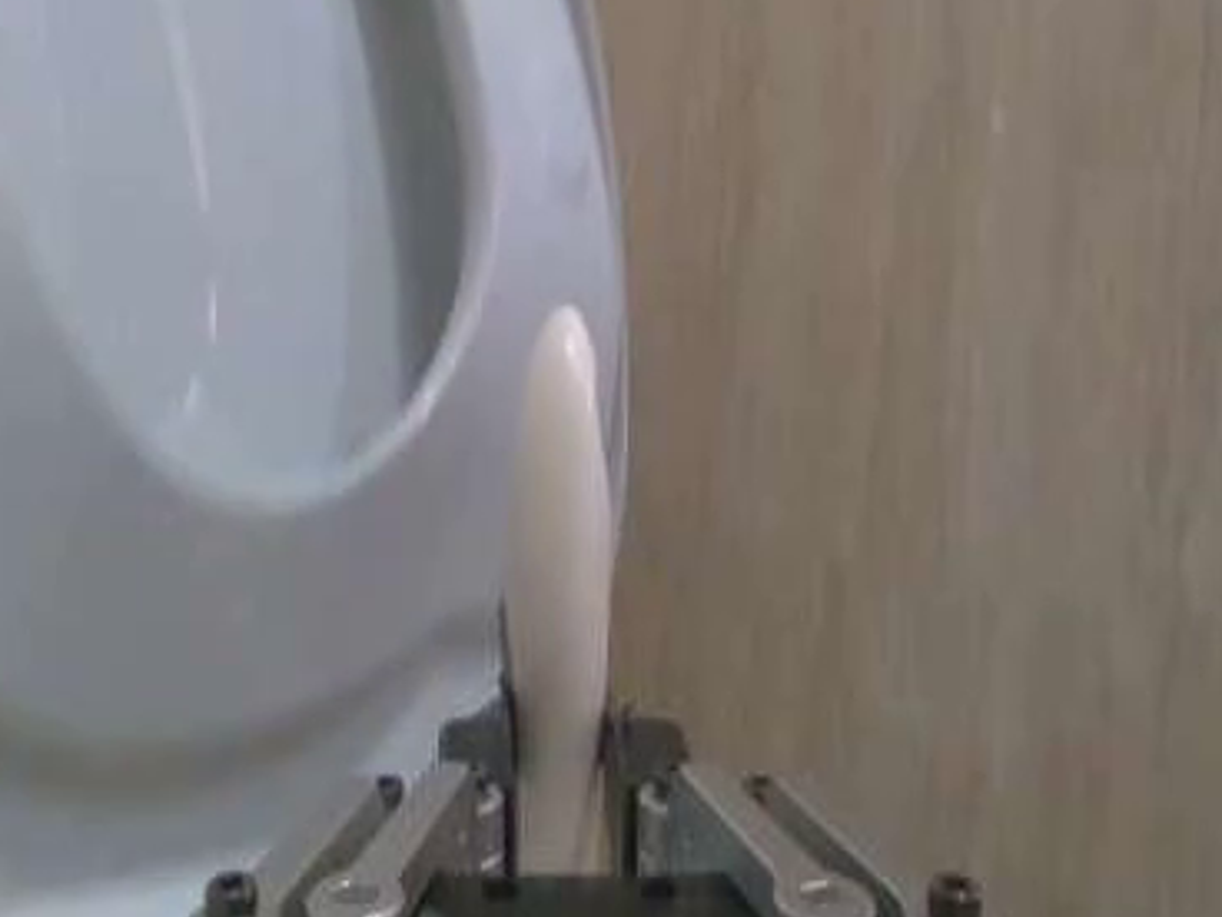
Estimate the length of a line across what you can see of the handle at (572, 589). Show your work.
Actual size ≈ 2.1 cm
Endpoints: (506, 589), (612, 589)
Size in the image = 612 - 506 = 106 px
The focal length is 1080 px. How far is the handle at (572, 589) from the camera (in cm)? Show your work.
Distance from the camera = focal length × actual size / size in the image = 1080 × 2.1 / 106 = 21.4 cm
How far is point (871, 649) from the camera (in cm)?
69.2
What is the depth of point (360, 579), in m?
0.376
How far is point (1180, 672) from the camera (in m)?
0.576
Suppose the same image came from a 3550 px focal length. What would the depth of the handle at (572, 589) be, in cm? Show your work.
Distance from the camera = focal length × actual size / size in the image = 3550 × 2.1 / 106 = 70.3 cm
